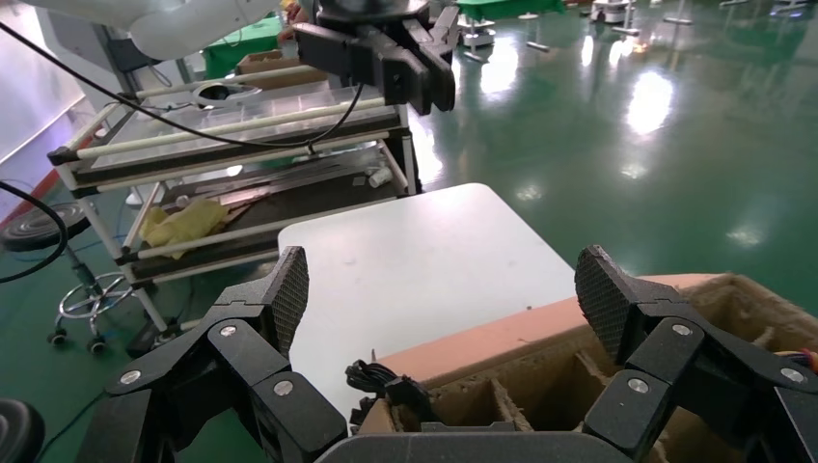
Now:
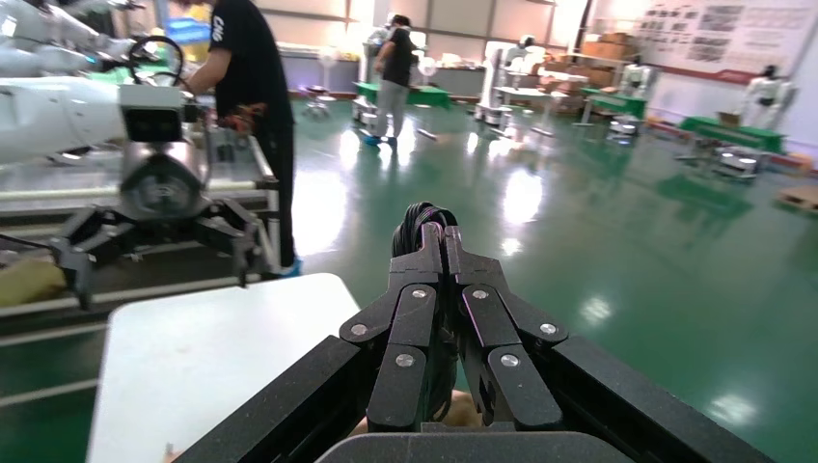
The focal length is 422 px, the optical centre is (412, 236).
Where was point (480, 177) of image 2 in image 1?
[601, 83]
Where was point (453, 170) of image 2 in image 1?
[569, 81]
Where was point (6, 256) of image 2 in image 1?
[180, 200]
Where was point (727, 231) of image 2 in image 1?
out of view
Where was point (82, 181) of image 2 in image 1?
[229, 120]
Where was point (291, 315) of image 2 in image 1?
[447, 225]
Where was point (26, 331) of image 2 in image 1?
[206, 262]
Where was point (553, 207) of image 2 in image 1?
[701, 107]
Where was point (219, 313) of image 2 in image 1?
[375, 227]
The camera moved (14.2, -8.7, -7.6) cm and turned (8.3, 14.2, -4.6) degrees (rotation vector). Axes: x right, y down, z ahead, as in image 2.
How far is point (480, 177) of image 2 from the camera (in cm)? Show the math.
Same point in image 1: (601, 83)
Lens distortion: small
With the camera's turn undone = (601, 83) rotated by (-8.3, -14.2, 4.6) degrees = (489, 168)
Shift in x = 489 − 480 = 9 px, too small to triangulate
Estimated depth ≈ 482.7 cm
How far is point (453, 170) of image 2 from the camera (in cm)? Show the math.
Same point in image 1: (569, 81)
Lens distortion: small
With the camera's turn undone = (569, 81) rotated by (-8.3, -14.2, 4.6) degrees = (462, 162)
Shift in x = 462 − 453 = 9 px, too small to triangulate
Estimated depth ≈ 495.7 cm
